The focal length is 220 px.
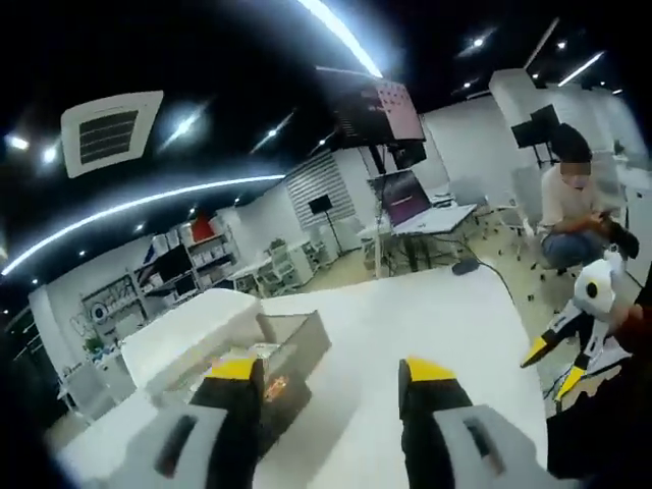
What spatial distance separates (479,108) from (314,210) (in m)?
4.804

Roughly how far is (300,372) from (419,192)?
0.973 m

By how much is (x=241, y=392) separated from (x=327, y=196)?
5.301 metres

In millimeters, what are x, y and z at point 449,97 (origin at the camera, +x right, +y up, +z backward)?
(2547, 3423, -3074)

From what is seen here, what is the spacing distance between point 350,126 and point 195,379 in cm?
78.6

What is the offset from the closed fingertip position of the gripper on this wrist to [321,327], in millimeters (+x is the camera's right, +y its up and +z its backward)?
(-9, -37, -137)

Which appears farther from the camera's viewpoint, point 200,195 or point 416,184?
point 200,195

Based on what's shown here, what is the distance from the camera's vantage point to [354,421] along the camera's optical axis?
0.270m

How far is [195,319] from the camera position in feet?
0.899

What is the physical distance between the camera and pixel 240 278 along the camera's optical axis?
4.124 m

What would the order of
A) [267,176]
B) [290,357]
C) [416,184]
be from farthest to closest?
[267,176]
[416,184]
[290,357]

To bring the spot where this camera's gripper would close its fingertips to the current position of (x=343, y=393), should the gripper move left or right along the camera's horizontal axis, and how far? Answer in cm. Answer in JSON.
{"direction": "right", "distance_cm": 2.8}

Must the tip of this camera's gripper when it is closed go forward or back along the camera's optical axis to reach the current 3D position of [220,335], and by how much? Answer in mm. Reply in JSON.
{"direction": "forward", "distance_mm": 119}

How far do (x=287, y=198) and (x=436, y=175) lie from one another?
376.5cm

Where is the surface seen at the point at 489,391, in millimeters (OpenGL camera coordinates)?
(235, -197, -204)

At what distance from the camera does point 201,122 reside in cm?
199.9

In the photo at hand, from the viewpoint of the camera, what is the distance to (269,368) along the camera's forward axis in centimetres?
18.7

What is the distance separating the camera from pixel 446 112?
11.203 feet

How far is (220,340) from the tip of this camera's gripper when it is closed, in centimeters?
19.2

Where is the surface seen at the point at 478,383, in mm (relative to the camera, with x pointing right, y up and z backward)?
(229, -194, -231)

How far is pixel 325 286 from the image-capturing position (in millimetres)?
3594

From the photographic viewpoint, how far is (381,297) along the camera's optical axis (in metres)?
0.675

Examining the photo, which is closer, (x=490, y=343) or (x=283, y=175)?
(x=490, y=343)

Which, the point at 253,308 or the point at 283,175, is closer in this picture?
the point at 253,308

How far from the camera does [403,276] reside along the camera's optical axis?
0.765 meters

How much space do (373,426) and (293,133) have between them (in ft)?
14.286

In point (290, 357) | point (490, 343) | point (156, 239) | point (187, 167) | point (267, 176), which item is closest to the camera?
point (290, 357)
